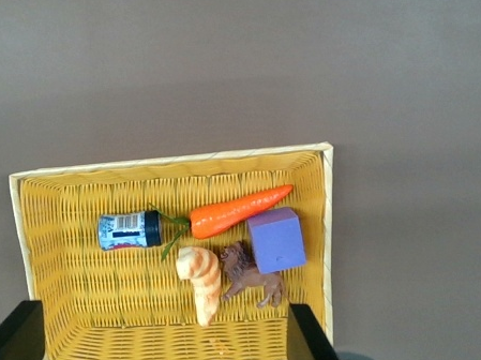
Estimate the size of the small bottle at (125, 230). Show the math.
Actual size ≈ 7.7 cm
Edges: (99, 233), (160, 228)
Size in pixels = √((160 - 99)² + (233 - 228)²) = 61 px
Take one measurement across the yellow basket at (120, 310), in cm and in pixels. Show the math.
Actual size ≈ 38.2 cm
Edges: (26, 281), (329, 253)
Size in pixels = √((329 - 26)² + (281 - 253)²) = 304 px
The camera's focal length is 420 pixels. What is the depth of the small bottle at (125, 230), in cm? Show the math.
Distance from the camera = focal length × actual size / size in pixels = 420 × 7.7 / 61 = 53.0 cm
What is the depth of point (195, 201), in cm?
55.8
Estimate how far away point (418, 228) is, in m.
0.560
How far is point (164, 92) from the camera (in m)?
0.536
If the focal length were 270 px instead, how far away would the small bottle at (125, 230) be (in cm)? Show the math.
Distance from the camera = focal length × actual size / size in pixels = 270 × 7.7 / 61 = 34.1 cm
